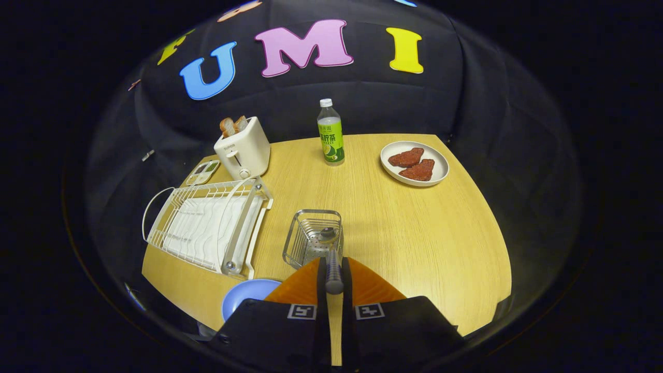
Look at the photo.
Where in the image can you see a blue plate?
(246, 295)
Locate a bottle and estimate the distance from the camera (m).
(330, 133), 0.40 meters
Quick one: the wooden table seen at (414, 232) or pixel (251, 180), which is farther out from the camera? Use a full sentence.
In terms of distance to the camera, between pixel (251, 180) and the wooden table seen at (414, 232) the larger belongs to pixel (251, 180).
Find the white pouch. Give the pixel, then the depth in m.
There isn't a white pouch in this view.
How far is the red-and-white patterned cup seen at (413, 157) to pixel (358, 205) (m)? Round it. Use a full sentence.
I can't spot any red-and-white patterned cup.
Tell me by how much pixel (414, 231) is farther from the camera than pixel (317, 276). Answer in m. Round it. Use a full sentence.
Pixel (414, 231) is more remote from the camera than pixel (317, 276) by 0.19 meters.
